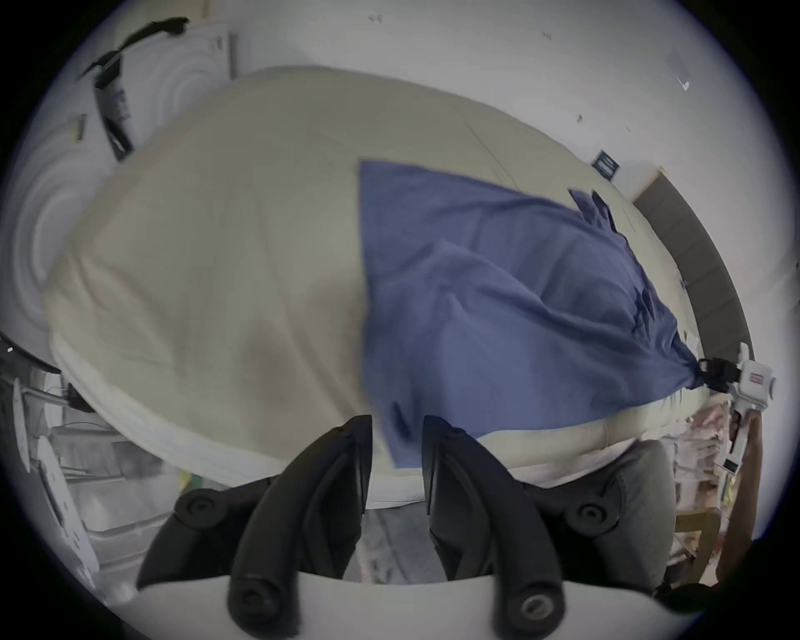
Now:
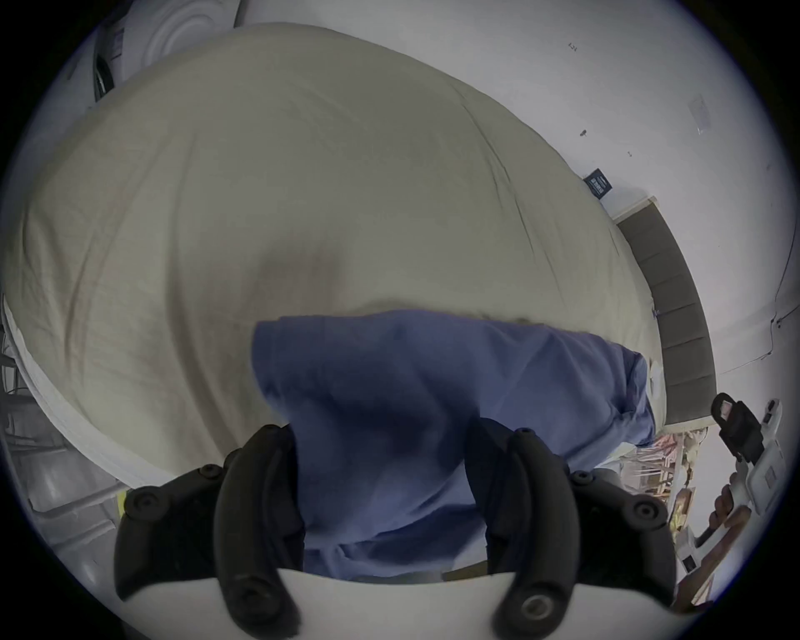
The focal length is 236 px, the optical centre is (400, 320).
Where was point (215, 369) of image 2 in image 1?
[332, 362]
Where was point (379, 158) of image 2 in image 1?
[414, 197]
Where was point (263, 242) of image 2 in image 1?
[350, 273]
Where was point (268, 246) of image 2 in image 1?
[354, 276]
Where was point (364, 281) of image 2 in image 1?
[425, 293]
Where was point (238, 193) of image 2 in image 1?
[319, 239]
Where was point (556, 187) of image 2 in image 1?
[564, 184]
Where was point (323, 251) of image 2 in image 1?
[393, 275]
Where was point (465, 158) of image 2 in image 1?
[479, 181]
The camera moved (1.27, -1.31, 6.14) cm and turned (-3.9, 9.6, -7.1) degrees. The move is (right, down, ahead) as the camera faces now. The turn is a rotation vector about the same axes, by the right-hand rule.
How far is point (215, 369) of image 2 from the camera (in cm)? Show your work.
Same point in image 1: (332, 362)
Lens distortion: too large to triangulate
Depth by eye ≈ 9.1 cm
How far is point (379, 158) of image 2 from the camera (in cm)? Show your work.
Same point in image 1: (414, 197)
Lens distortion: too large to triangulate
Depth by eye ≈ 17.9 cm
